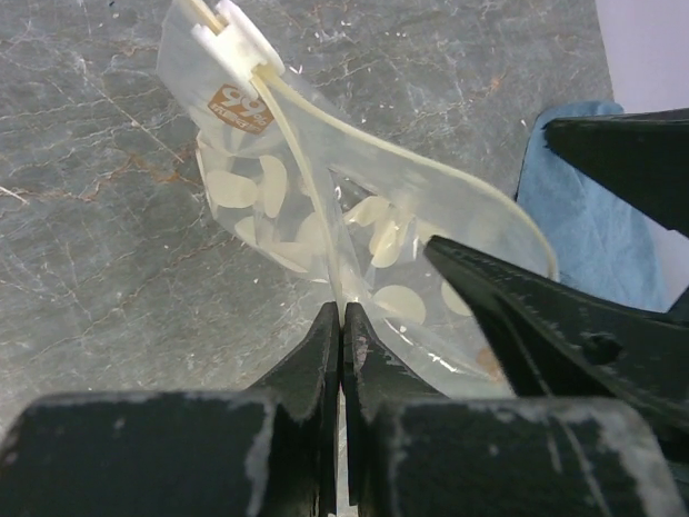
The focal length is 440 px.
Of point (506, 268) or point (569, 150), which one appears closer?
point (506, 268)

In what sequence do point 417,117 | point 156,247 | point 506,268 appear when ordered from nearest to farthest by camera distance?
point 506,268
point 156,247
point 417,117

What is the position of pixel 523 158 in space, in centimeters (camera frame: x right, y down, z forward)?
(20.1, -11.2, 48.0)

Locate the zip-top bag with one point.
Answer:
(310,212)

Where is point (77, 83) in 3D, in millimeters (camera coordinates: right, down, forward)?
(-158, -103, 255)

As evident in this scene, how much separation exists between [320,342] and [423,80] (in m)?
0.36

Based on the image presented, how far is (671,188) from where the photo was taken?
155 mm

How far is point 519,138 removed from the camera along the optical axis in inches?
18.85

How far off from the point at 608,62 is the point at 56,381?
2.433 ft

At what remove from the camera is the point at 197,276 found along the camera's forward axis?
0.28 metres

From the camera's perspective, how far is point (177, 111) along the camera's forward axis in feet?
0.93

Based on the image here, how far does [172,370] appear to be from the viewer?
26.9 cm

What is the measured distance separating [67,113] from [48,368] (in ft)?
0.47

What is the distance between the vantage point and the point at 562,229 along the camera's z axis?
1.461 ft

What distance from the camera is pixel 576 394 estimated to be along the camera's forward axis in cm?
10.6

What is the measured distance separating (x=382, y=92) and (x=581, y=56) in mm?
364

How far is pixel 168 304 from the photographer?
10.67 inches

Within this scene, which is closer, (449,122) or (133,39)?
(133,39)
